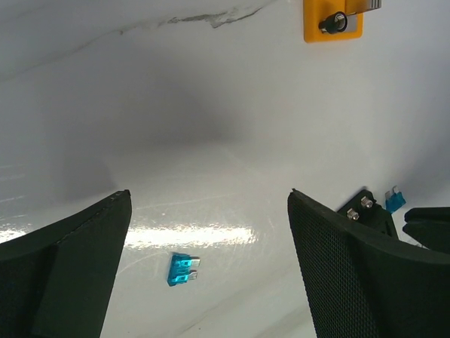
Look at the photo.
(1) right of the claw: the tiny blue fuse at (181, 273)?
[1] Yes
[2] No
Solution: 2
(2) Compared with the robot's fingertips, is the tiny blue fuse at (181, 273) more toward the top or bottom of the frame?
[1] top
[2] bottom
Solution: 2
